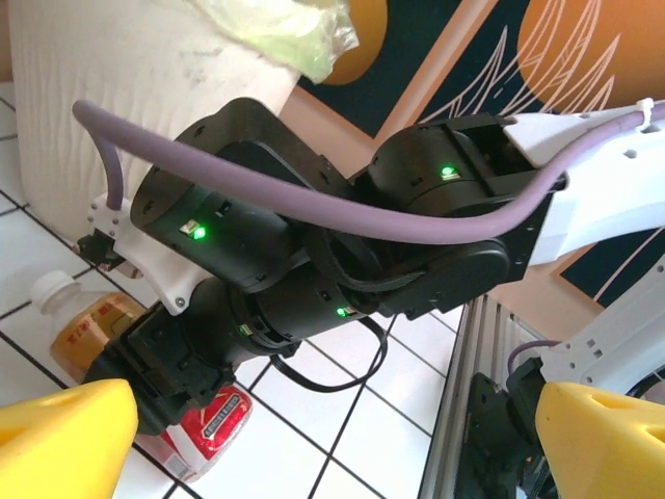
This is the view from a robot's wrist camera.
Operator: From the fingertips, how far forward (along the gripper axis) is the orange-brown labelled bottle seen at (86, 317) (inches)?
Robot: 6.5 inches
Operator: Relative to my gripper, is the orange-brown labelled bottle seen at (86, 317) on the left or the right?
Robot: Left
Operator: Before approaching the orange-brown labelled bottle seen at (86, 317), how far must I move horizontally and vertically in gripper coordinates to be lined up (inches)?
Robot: Left 6.8 inches / down 3.8 inches
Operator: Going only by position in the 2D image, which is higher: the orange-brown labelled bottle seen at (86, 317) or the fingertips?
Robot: The orange-brown labelled bottle seen at (86, 317)
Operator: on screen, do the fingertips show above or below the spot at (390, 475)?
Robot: Above
